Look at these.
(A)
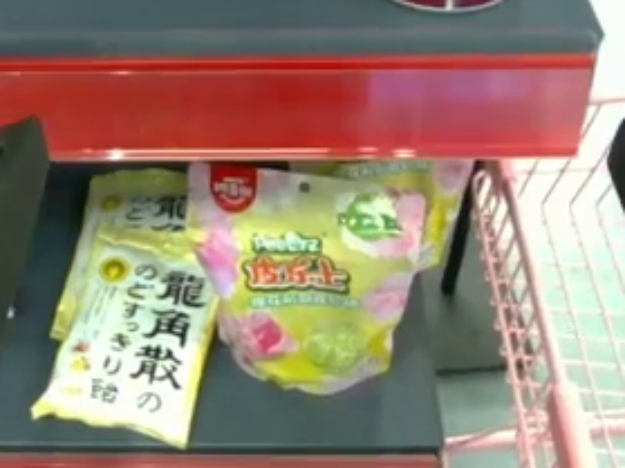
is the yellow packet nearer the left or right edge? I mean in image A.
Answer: Left
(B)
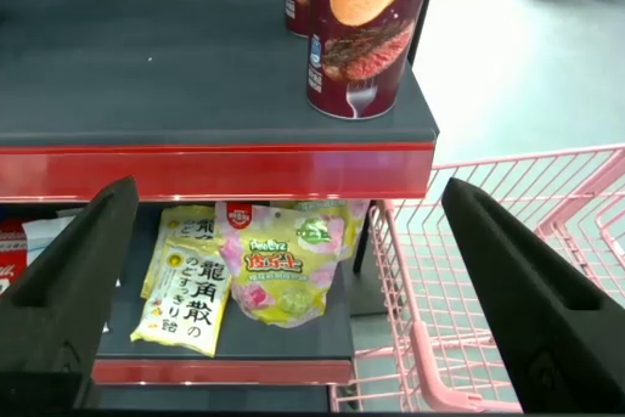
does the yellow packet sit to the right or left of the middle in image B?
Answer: Left
